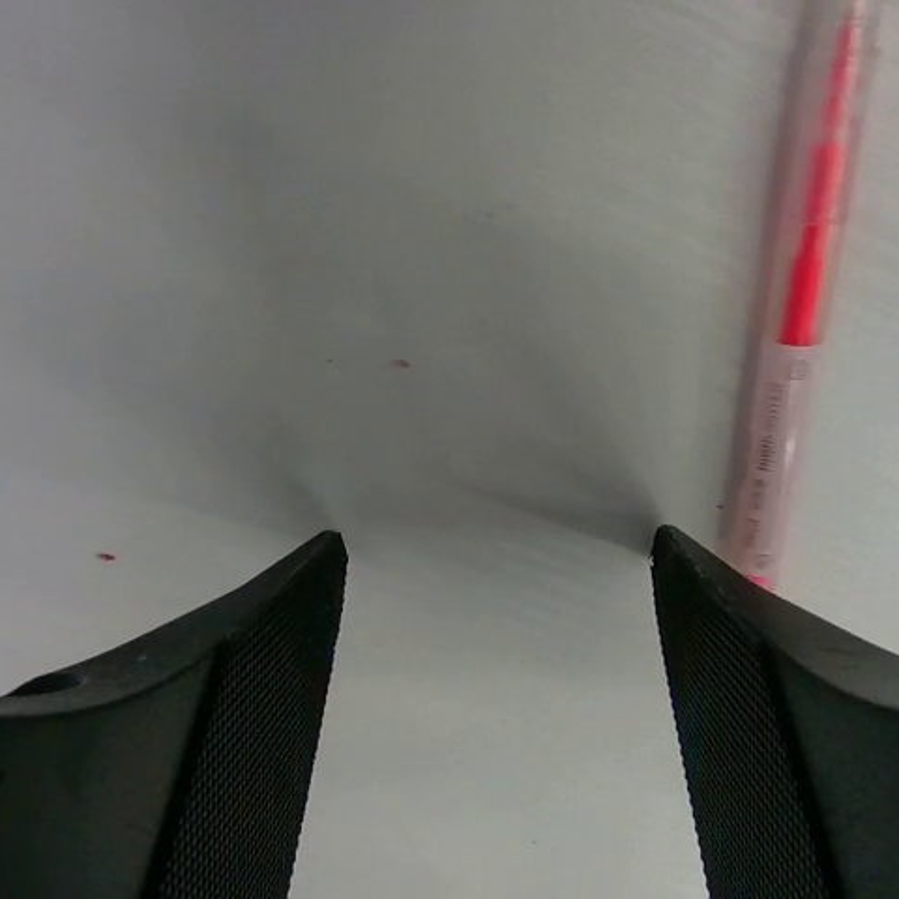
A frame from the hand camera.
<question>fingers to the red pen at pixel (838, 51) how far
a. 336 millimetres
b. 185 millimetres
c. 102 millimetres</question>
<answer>c</answer>
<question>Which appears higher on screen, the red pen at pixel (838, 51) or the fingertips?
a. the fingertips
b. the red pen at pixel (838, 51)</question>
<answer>b</answer>
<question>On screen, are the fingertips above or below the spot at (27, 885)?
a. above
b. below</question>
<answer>a</answer>
